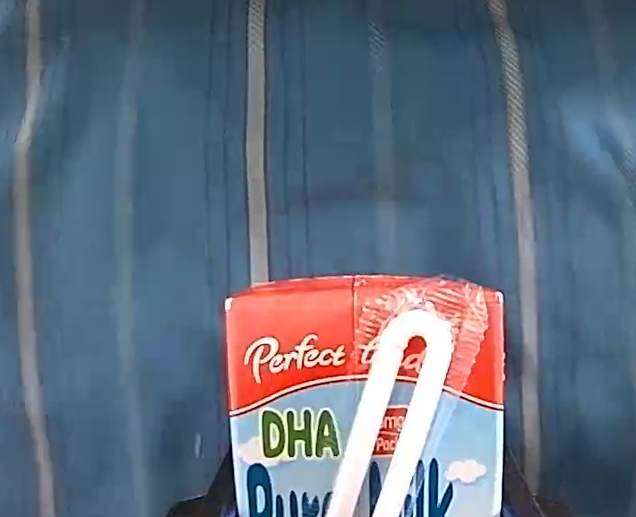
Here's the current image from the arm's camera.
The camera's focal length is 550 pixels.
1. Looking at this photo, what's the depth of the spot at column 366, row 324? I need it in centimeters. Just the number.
9.5
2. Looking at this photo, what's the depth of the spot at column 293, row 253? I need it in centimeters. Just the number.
15.6
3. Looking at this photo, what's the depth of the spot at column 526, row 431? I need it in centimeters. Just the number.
14.6
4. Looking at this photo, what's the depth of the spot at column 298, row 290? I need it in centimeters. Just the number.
9.7
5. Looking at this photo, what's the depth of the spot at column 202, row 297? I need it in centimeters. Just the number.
15.7
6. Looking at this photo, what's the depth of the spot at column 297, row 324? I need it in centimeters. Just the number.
9.6
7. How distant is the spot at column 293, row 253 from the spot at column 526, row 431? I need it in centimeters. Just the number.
8.5
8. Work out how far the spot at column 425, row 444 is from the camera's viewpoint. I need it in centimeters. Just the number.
8.9
